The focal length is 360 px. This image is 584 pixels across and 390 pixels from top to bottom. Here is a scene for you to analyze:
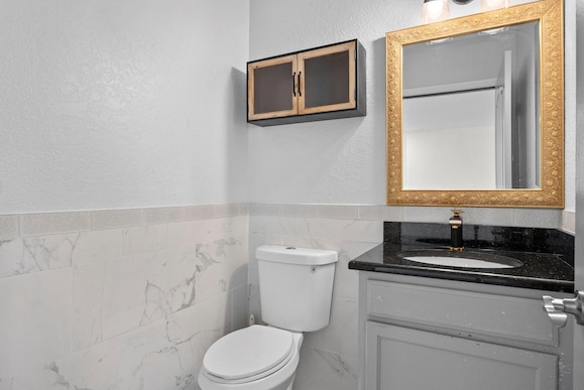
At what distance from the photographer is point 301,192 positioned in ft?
6.78

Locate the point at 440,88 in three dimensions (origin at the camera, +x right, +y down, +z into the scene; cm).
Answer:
(72, -52, 173)

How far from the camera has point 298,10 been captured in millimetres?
2068

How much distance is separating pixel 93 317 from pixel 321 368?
1241 mm

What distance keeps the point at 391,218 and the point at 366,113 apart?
0.56 m

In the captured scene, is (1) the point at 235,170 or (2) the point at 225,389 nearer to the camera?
(2) the point at 225,389

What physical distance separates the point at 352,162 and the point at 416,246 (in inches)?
21.1

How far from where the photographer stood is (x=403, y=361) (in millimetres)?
1320

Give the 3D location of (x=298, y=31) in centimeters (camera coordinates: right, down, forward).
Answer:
(4, -96, 207)

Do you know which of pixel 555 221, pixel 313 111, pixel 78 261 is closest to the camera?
pixel 78 261

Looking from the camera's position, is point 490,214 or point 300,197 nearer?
point 490,214

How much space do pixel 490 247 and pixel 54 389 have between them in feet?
5.93

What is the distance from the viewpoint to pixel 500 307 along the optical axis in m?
1.16

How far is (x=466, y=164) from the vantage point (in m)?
1.67

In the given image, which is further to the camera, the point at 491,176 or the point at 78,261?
the point at 491,176

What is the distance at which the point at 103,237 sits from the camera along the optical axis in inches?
54.3

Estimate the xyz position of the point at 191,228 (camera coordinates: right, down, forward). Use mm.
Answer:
(-513, 169, 1794)

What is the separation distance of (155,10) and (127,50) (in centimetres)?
28

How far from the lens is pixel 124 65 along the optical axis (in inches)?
57.2

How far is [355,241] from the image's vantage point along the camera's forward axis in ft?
6.25

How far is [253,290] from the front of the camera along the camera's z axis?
2.21 m

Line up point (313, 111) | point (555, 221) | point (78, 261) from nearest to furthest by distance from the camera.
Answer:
point (78, 261)
point (555, 221)
point (313, 111)

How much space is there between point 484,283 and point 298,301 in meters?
0.93
